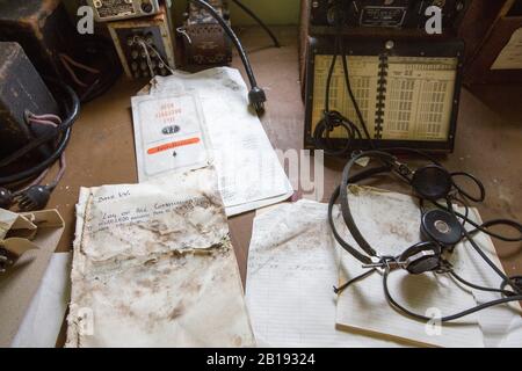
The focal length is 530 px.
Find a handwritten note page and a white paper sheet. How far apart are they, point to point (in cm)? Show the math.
Handwritten note page: pixel (156, 268), depth ≈ 71.9 cm
White paper sheet: pixel (296, 279), depth ≈ 71.6 cm
Difference across the image ≈ 19.1 cm
Depth difference = 71.9 − 71.6 = 0.3 cm
Distance = √(difference across the image² + depth difference²) = √(19.1² + 0.3²) = 19.1 cm
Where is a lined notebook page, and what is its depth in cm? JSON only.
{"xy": [406, 289], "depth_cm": 69.4}
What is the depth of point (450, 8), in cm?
78.3
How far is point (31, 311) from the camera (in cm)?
68.8
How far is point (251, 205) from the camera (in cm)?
79.3
